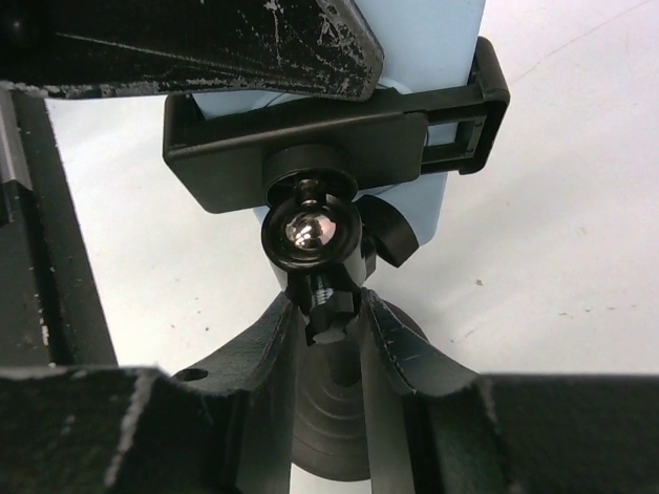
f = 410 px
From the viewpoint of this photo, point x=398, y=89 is 10.8cm away.
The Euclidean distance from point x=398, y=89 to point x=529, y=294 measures 21.8cm.
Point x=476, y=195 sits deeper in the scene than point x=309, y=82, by 21.3cm.
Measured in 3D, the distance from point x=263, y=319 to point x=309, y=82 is 6.1cm.
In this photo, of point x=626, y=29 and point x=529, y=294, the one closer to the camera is point x=529, y=294.
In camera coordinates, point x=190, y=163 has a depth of 11.1cm.
